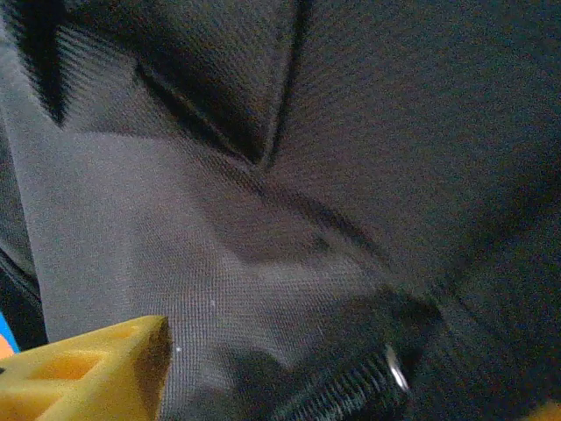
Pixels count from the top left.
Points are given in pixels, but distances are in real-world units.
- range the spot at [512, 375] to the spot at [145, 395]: 0.08 metres
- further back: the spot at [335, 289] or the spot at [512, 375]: The spot at [335, 289]
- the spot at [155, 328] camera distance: 0.09 metres
